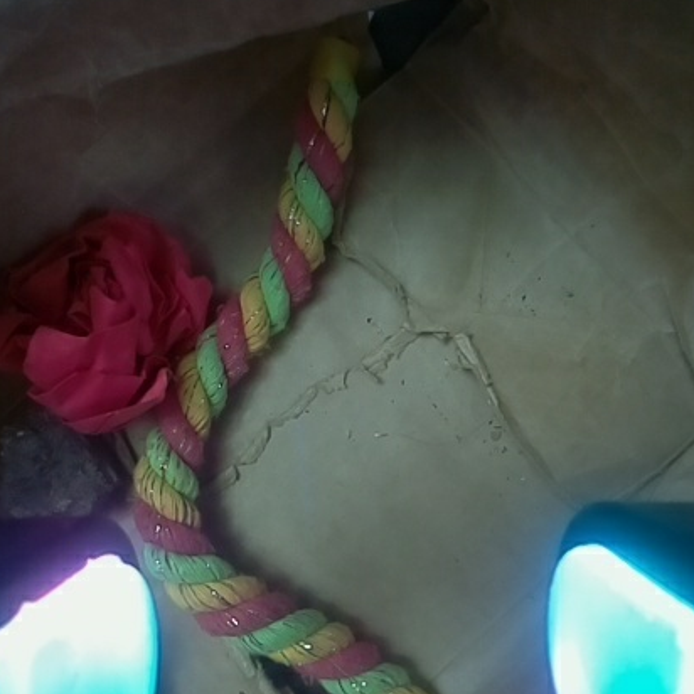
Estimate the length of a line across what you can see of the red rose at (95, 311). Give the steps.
Physical size ≈ 4.9 cm
Opposite edges: (27, 258), (173, 372)
Apparent size = √((173 − 27)² + (372 − 258)²) = 185 px
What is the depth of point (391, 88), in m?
0.17
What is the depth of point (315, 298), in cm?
17.1
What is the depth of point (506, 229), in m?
0.17
